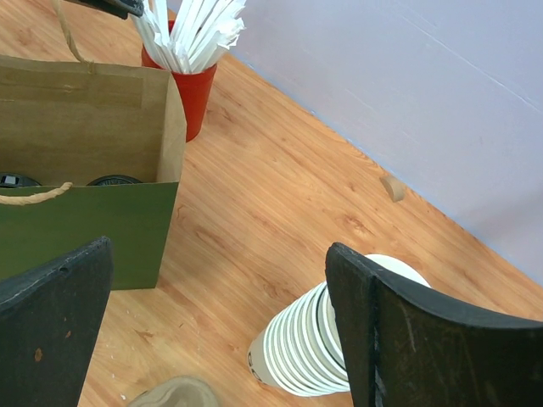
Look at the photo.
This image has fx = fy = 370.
**Question:** How far away from the viewer does the bag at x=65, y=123 sit?
**Answer:** 34.3cm

**Question:** Where does the bag sit, left or right, with respect to the gripper?
**Answer:** left

